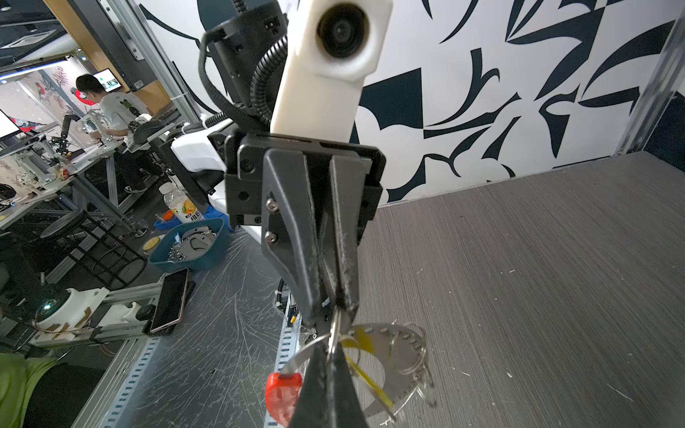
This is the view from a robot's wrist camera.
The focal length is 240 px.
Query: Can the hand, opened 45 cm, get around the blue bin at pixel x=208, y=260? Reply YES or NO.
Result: YES
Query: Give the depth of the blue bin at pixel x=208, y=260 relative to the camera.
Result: About 70.2 cm
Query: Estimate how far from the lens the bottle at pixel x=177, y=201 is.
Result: About 79.3 cm
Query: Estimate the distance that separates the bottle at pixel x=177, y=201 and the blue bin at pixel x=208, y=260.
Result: About 24.1 cm
